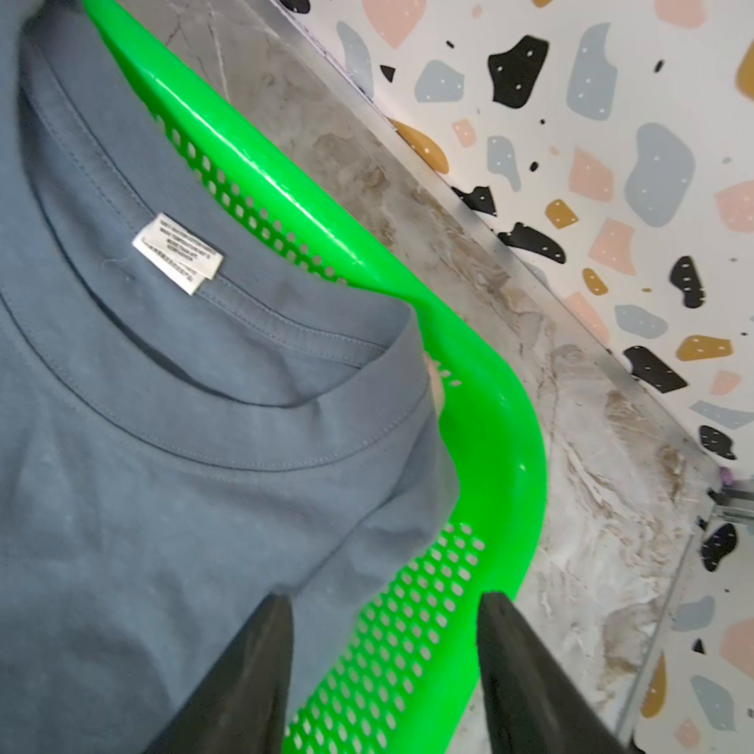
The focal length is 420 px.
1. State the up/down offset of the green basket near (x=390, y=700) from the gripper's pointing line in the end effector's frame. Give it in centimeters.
Just 10.4 centimetres down.
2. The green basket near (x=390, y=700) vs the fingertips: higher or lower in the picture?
The green basket near (x=390, y=700) is lower in the picture.
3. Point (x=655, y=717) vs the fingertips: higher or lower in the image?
In the image, point (x=655, y=717) appears lower than the fingertips.
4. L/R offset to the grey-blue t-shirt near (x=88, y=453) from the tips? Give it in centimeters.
About 10.5 centimetres to the left.
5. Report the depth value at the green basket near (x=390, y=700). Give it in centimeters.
Looks like 17.7 centimetres.
